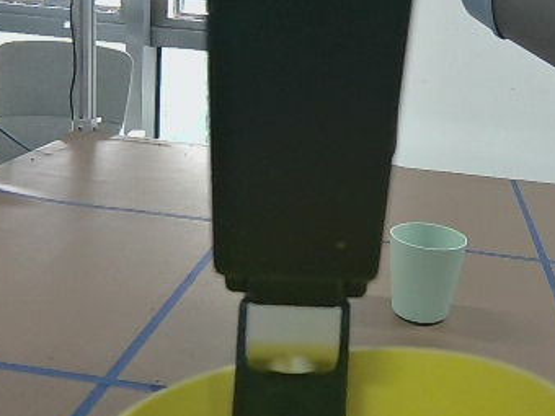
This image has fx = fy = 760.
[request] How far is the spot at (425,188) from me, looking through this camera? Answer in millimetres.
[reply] Roughly 1201 mm.
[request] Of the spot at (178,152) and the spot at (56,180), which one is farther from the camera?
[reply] The spot at (178,152).
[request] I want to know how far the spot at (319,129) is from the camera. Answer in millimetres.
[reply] Roughly 108 mm.
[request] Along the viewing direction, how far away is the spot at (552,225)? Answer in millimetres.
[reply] Roughly 1067 mm.
